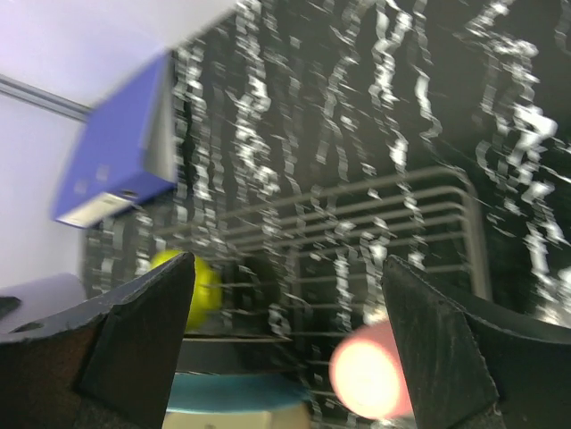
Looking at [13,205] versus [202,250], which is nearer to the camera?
[202,250]

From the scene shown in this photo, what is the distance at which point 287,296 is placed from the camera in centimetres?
44.3

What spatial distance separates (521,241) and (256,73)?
0.423 metres

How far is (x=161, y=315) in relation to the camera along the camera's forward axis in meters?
0.114

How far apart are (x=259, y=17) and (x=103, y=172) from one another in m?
0.382

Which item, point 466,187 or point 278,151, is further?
point 278,151

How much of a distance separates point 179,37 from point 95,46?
164 millimetres

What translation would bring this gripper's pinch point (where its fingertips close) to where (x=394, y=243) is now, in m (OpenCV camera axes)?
(0.115, 0.008, 0.226)

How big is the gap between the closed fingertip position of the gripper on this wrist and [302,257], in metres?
0.292

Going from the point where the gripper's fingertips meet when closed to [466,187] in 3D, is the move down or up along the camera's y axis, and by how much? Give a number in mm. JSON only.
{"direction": "up", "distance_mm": 50}

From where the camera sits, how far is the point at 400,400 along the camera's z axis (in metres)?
0.228

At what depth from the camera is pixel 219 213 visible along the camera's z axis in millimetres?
537

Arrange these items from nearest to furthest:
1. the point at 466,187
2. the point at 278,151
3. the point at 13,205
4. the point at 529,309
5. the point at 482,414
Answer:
1. the point at 482,414
2. the point at 529,309
3. the point at 466,187
4. the point at 278,151
5. the point at 13,205

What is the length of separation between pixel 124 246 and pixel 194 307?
33.7cm

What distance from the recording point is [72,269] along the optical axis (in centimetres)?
76.8

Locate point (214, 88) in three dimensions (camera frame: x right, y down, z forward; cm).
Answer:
(-12.7, -22.1, 59.2)

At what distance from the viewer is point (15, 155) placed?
71.9cm

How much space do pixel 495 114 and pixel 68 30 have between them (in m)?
0.698

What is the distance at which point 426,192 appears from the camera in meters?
0.365

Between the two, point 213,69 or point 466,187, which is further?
point 213,69

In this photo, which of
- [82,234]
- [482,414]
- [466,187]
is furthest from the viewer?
[82,234]

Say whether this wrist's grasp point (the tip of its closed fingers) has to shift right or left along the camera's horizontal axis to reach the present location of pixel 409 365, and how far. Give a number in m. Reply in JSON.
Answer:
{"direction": "right", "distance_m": 0.042}

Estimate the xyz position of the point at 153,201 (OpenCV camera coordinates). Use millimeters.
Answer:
(-249, -31, 641)

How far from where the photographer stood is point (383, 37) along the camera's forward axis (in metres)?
0.422

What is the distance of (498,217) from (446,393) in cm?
28.7

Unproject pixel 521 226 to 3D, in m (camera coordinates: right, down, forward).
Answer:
(0.210, 0.007, 0.312)

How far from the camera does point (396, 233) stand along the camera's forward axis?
1.233ft
